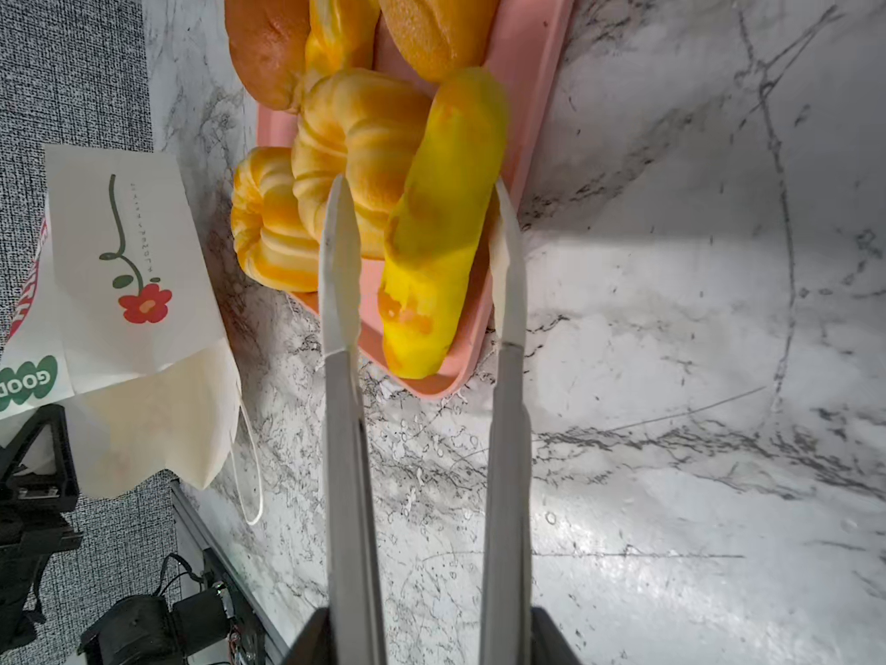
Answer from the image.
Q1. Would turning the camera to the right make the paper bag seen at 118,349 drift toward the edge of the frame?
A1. yes

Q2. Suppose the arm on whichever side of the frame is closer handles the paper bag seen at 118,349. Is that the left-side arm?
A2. yes

